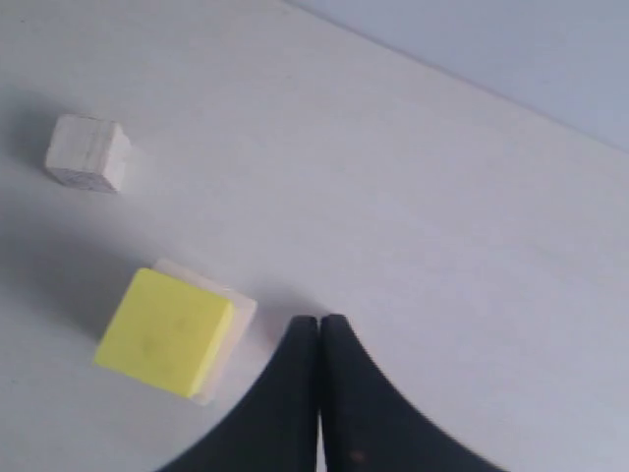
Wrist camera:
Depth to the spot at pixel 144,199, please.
44.9 cm

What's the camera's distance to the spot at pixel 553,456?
41.7 cm

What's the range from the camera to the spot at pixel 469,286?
45.1 cm

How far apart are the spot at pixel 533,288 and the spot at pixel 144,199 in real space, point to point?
37.0 cm

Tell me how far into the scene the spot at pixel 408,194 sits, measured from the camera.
47.0 cm

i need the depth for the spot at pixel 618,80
42.8 cm

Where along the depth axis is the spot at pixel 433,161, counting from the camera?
48.2 cm

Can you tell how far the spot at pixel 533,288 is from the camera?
45.6 cm

